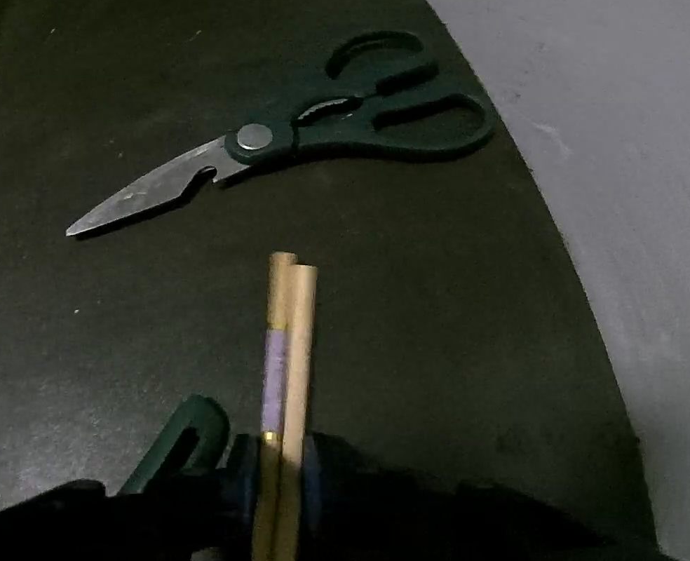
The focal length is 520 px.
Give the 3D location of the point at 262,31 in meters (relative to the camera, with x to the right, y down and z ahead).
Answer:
(-0.042, -0.141, 0.269)

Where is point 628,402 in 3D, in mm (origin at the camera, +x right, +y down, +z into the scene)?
(119, 47, 189)

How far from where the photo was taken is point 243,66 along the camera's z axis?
0.254m

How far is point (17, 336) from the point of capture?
0.588 feet

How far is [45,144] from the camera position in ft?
0.726

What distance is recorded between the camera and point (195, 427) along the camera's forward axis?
0.532 ft

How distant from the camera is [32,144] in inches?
8.69

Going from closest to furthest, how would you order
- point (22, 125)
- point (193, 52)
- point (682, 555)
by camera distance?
point (682, 555), point (22, 125), point (193, 52)

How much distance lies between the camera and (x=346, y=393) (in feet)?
0.612

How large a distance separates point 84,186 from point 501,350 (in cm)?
19.3

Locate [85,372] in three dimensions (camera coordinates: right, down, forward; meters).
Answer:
(-0.098, 0.034, 0.177)

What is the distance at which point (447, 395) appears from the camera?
191 millimetres

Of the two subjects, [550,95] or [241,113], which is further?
[241,113]

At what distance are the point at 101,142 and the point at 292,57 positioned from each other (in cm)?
10.9

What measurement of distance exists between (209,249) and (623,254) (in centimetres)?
16.5

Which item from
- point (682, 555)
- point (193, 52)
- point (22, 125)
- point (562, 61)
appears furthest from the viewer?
point (193, 52)

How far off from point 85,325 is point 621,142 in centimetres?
21.7

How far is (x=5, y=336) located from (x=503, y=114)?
9.94 inches

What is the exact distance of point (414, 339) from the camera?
0.652 feet

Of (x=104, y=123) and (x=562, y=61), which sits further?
(x=104, y=123)

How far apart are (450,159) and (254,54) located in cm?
11.8

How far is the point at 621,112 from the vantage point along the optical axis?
0.167 metres

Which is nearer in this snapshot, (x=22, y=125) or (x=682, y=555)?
(x=682, y=555)
